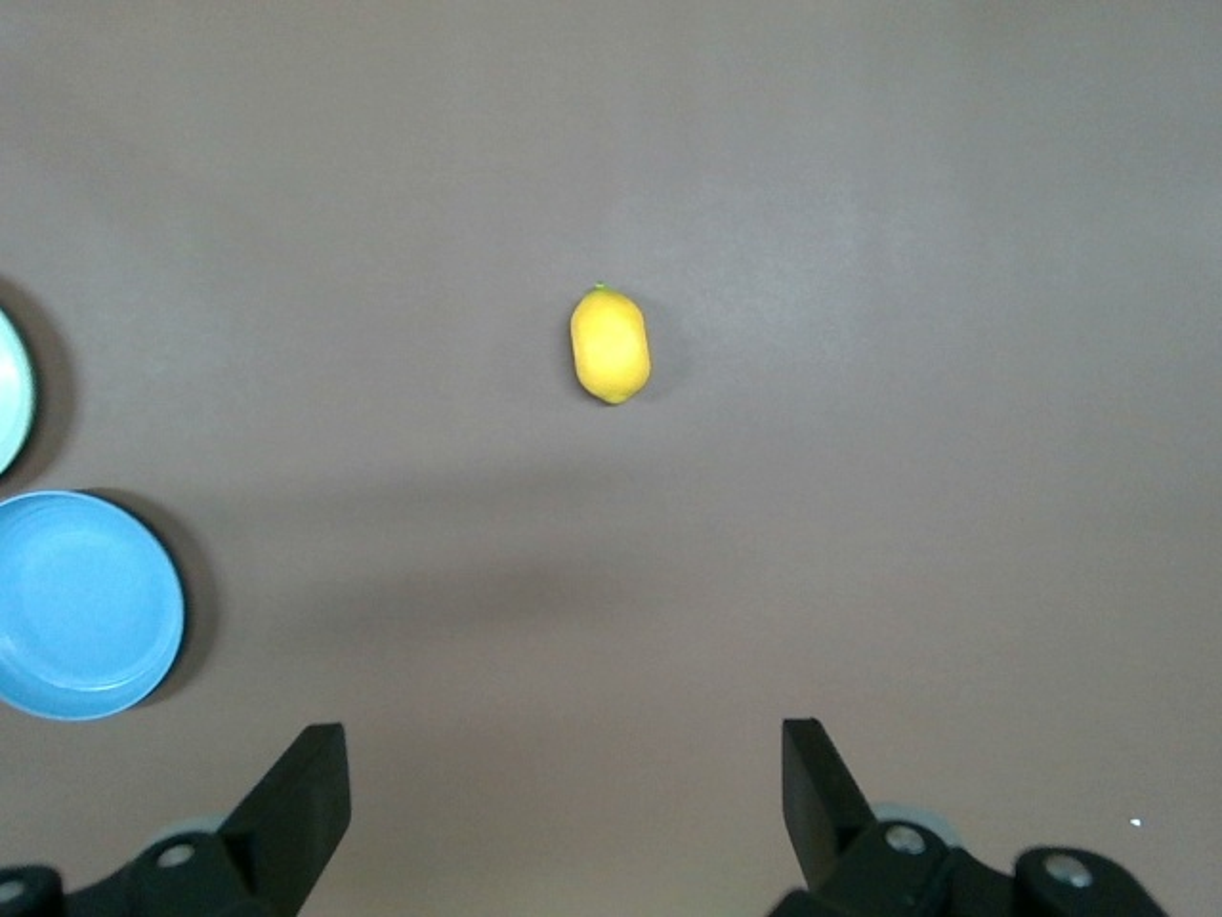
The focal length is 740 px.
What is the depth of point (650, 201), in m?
0.588
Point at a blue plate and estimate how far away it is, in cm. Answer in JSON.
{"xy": [77, 602], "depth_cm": 63.7}
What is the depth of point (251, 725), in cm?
65.6
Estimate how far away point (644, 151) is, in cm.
58.3
